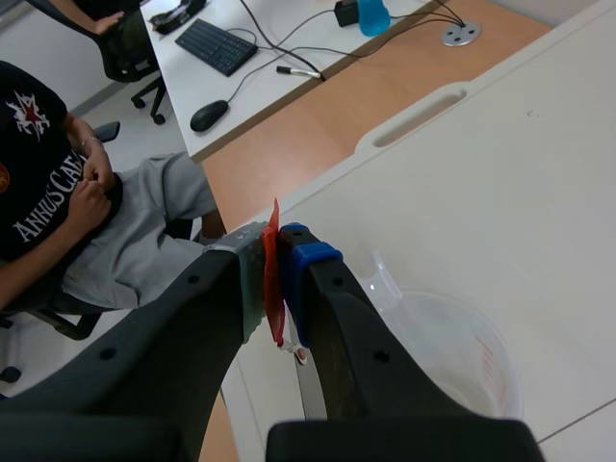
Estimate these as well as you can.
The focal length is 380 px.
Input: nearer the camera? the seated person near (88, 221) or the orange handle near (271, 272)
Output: The orange handle sits closer.
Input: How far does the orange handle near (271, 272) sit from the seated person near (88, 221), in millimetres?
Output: About 1097 mm, straight-line.
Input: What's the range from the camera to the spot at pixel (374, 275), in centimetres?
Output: 30.2 cm.
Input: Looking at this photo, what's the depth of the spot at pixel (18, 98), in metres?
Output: Close to 0.952 m.
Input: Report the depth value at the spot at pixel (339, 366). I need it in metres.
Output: About 0.072 m.
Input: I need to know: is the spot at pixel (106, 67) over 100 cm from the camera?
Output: Yes
